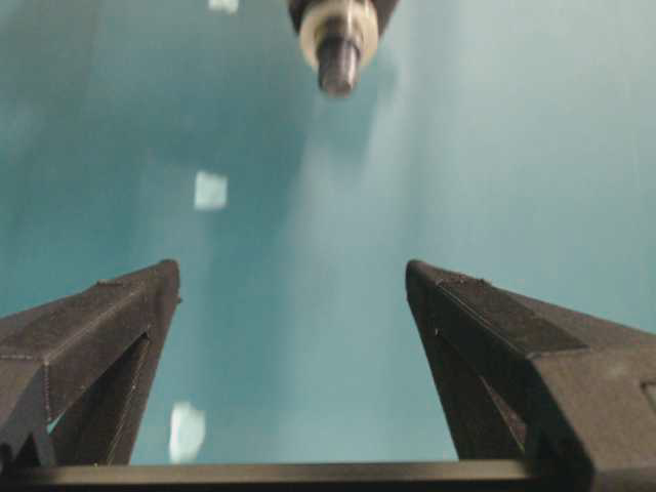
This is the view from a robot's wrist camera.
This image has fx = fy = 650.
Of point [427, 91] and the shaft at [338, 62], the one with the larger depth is point [427, 91].
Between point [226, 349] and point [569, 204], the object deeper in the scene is point [569, 204].
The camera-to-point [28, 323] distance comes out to 11.3cm.
